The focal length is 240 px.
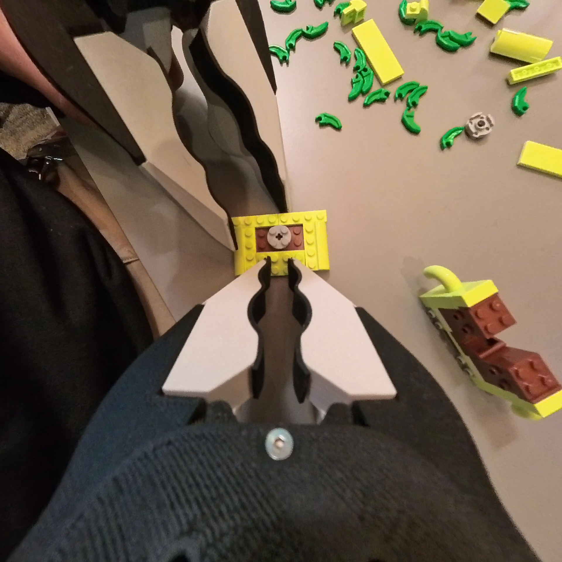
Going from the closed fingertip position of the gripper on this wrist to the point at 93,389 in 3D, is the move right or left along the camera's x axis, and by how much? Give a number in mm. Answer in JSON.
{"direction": "left", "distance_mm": 107}

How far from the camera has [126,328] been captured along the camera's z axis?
0.16 meters

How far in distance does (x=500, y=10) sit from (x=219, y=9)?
0.649ft

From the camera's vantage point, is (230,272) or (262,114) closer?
(262,114)

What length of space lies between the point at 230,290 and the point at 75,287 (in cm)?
11.4

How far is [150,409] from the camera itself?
60 mm

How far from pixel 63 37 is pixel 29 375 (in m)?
0.15

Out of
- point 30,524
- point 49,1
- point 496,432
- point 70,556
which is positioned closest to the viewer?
point 70,556

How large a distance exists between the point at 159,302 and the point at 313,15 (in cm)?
24.4

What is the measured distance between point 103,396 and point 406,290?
0.20 metres

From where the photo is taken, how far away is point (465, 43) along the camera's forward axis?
0.542 ft

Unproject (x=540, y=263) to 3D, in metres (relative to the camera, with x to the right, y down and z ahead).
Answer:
(0.167, -0.011, 0.152)

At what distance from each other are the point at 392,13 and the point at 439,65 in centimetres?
5.3

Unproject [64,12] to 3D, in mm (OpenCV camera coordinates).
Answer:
(-73, -90, 79)

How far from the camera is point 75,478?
0.05 m

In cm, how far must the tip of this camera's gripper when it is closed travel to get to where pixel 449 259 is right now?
11.1

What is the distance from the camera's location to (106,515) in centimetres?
4.1

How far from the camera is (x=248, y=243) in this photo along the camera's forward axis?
157mm

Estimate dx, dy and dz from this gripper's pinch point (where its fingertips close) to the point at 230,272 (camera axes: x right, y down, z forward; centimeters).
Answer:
(-3.5, 0.8, 1.2)

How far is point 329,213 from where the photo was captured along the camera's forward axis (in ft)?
0.54

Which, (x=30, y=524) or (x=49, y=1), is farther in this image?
(x=30, y=524)

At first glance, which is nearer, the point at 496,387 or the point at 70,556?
the point at 70,556

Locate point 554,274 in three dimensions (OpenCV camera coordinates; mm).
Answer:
(175, -4, 151)

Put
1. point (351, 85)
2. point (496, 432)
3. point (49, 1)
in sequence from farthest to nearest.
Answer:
point (351, 85), point (496, 432), point (49, 1)

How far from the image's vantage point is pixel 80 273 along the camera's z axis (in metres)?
0.15

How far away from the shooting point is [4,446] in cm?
10.5

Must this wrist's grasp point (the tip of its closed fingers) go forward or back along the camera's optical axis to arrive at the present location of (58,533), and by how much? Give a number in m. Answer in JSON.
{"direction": "back", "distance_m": 0.111}
